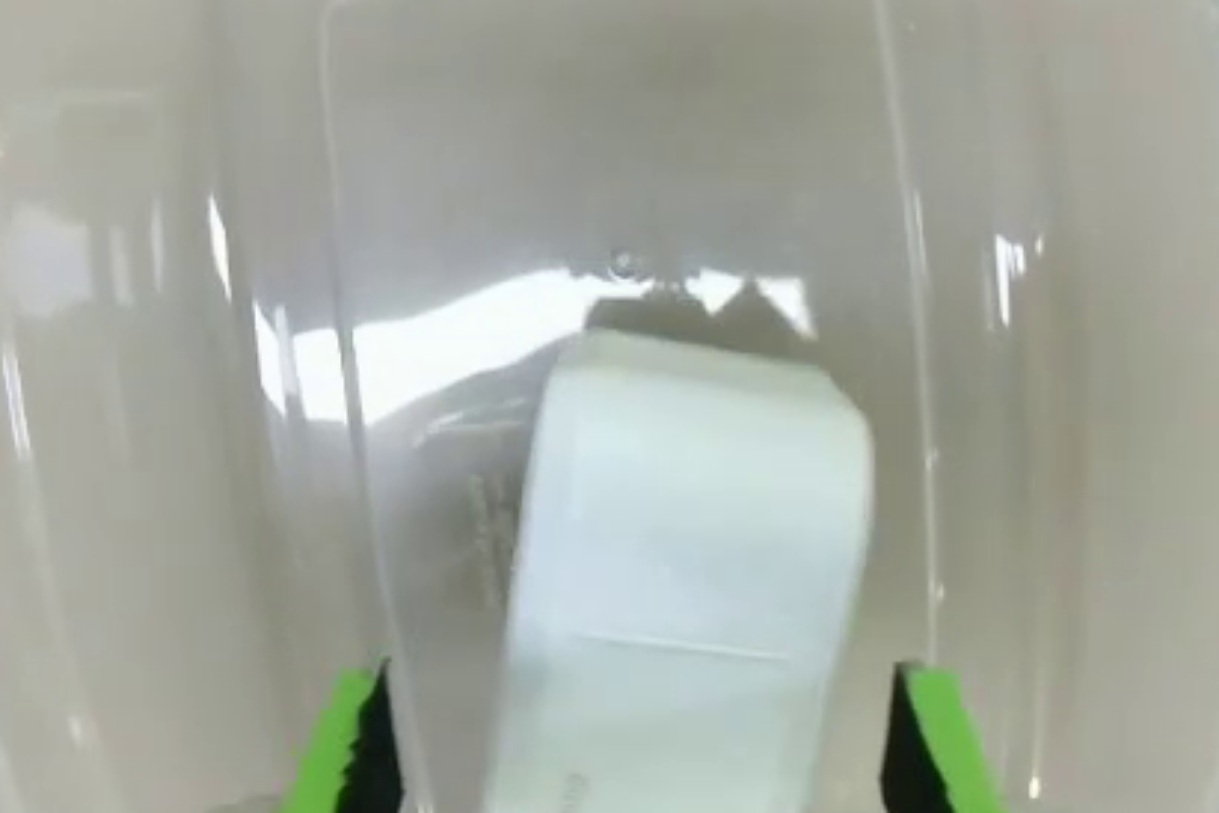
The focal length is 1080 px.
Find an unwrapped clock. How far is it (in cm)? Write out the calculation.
Pixel: (668, 642)
Edge pixels: (501, 687), (821, 737)
Size in the image = √((821 - 501)² + (737 - 687)²) = 324 px
True size ≈ 4.8 cm
Distance from the camera = focal length · true size / size in the image = 1080 · 4.8 / 324 = 16.0 cm
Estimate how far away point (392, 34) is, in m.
0.207
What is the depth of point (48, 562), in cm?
23.3
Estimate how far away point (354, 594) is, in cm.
22.9
